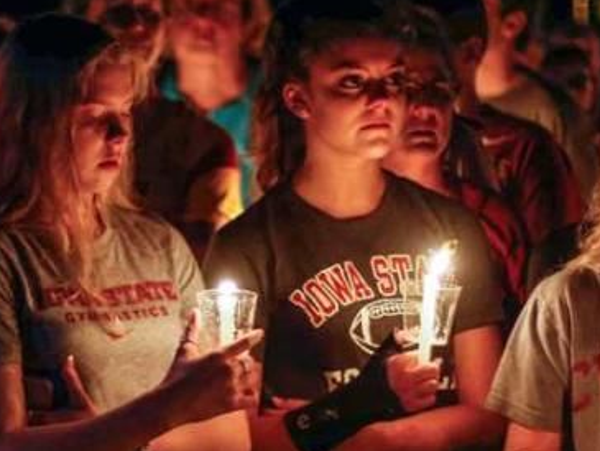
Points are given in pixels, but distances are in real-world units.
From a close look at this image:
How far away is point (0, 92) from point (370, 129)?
1.11m

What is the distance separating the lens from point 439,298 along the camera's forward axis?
4698 millimetres

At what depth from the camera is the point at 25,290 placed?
4.39 metres

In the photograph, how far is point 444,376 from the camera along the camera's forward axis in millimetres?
5292

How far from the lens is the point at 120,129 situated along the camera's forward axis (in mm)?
4529

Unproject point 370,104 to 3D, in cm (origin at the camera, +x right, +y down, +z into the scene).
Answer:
(18, -31, 519)

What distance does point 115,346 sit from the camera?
4.48 m

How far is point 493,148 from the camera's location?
652 centimetres

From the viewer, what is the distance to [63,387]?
4.39 meters

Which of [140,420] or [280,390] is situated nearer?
[140,420]

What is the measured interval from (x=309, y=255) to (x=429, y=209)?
0.36 m

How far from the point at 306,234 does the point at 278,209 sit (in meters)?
0.12

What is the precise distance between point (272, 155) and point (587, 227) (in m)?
0.90

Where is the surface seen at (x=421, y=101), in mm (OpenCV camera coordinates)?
(347, -355, 5753)

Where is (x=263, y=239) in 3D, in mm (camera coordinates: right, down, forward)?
(-95, 37, 5228)

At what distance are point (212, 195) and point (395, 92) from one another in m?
1.33

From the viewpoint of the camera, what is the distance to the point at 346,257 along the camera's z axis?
17.0 ft

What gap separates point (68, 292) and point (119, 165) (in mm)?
333

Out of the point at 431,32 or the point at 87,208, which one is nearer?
the point at 87,208

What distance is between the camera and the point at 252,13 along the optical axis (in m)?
7.41
